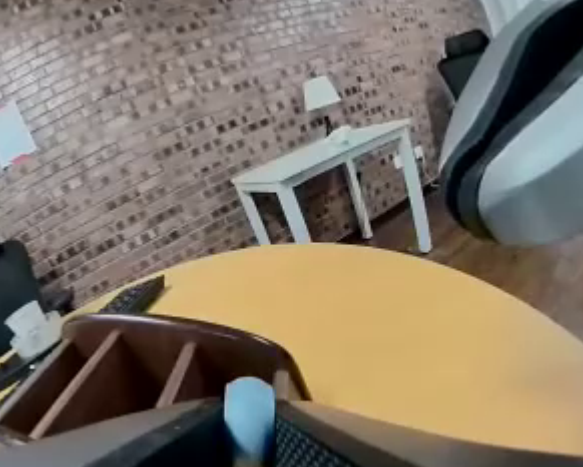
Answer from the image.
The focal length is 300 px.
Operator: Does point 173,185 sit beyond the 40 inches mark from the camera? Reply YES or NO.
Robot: YES
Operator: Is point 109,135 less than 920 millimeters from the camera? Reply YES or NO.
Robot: NO
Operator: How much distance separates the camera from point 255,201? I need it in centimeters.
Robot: 179.9 centimeters
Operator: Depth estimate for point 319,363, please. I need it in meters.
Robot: 0.241 meters
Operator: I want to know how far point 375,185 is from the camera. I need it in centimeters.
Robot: 226.0 centimeters
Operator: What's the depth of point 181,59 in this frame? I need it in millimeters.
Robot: 1495 millimeters
